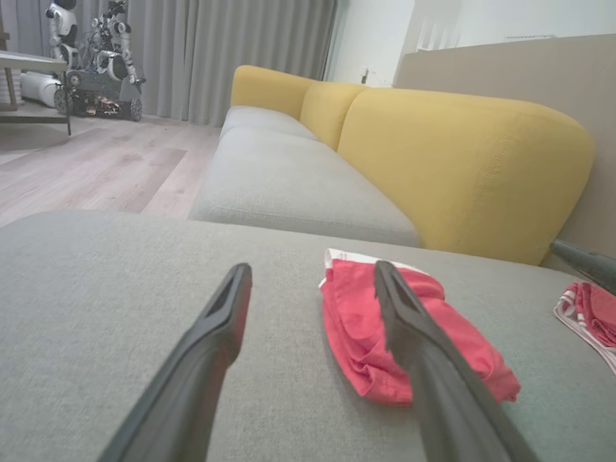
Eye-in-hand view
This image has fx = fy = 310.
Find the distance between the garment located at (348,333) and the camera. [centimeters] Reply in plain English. From the lens, the garment located at (348,333) is about 25.5 centimeters away.
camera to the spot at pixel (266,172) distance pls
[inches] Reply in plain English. Along the camera's viewing axis, the spot at pixel (266,172) is 33.5 inches out.
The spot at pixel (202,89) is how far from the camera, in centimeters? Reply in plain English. The estimated depth of the spot at pixel (202,89) from the camera is 343.8 centimeters.
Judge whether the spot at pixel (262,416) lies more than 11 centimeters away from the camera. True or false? true
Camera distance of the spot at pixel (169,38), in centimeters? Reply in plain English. Measured from the camera, the spot at pixel (169,38) is 319.2 centimeters away.
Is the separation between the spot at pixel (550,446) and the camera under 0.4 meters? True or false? true
